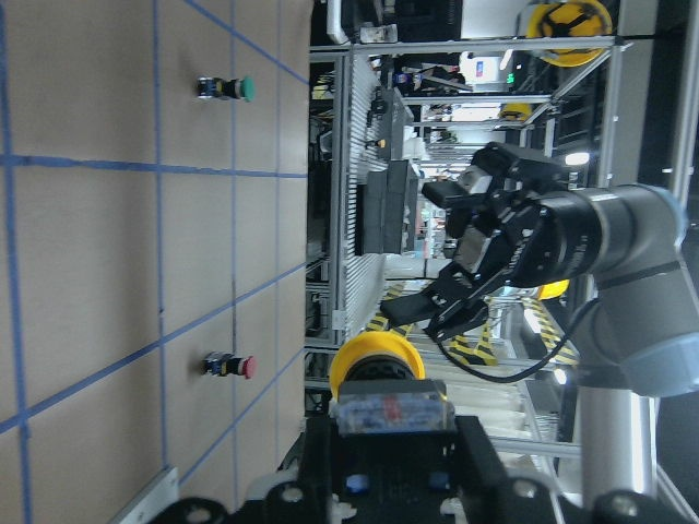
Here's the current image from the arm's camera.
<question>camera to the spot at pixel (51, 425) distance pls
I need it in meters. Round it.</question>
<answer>0.52</answer>
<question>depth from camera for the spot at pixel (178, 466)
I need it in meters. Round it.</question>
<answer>0.79</answer>
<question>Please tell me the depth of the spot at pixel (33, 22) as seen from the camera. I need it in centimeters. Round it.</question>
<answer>47</answer>
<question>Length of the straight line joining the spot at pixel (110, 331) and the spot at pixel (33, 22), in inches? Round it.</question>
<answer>13</answer>
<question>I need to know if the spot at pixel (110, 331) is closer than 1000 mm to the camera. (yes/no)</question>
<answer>yes</answer>
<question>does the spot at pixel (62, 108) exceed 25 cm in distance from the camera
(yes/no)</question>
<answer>yes</answer>
